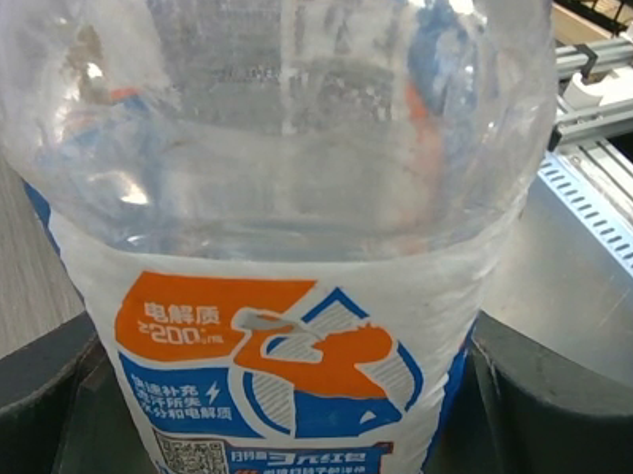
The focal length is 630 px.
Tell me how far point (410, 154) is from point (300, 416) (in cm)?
3.9

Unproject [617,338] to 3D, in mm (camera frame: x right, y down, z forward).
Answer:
(264, 89, 555)

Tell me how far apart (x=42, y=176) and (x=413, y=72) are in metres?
0.042

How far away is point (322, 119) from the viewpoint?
66mm

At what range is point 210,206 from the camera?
0.066 m

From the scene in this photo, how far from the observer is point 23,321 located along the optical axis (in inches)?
18.72

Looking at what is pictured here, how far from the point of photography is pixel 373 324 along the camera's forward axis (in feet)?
0.241

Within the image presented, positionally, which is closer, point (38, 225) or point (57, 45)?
point (57, 45)

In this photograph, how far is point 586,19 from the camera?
2298mm

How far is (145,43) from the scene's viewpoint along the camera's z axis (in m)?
0.064

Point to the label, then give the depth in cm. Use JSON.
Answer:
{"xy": [270, 371], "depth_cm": 7.8}

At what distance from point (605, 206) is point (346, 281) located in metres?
0.663

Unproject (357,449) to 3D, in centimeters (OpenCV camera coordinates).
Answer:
(0.6, 3.1, 9.2)

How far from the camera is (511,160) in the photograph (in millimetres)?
72

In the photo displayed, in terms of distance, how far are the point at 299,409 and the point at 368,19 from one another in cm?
5.0

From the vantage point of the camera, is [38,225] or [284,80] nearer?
[284,80]

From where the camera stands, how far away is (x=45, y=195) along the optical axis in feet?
0.218

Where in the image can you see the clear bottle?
(270,213)
